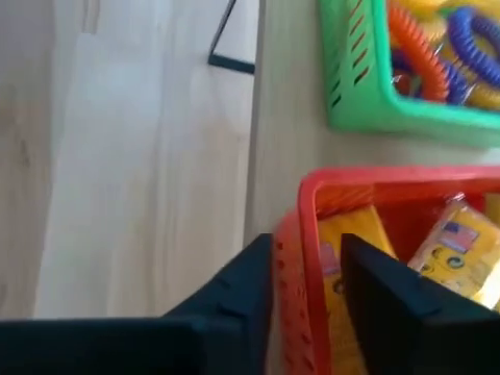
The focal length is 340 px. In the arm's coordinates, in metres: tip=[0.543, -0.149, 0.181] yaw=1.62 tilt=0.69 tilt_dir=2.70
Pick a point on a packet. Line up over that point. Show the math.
Packet: pixel (360, 223)
Where the gripper would land: (214, 258)
Gap right in the picture ≈ 0.016 m
Gap up in the picture ≈ 0.007 m
Picture right, in the arm's axes = (cos(yaw), sin(yaw)) = (cos(1.62), sin(1.62)) = (-0.049, 0.999)
Picture up, in the arm's axes = (-sin(yaw), cos(yaw)) = (-0.999, -0.049)
Move = gap right * picture right + gap up * picture up = 0.016 * (-0.049, 0.999) + 0.007 * (-0.999, -0.049) = (-0.008, 0.016) m
Goal = tip + move = (0.543, -0.149) + (-0.008, 0.016) = (0.535, -0.133) m
Distance to move = sqrt((-0.008)^2 + 0.016^2) = 0.018 m
Lined up to begin with (within 0.02 m)? 0.018 < 0.02, so yes
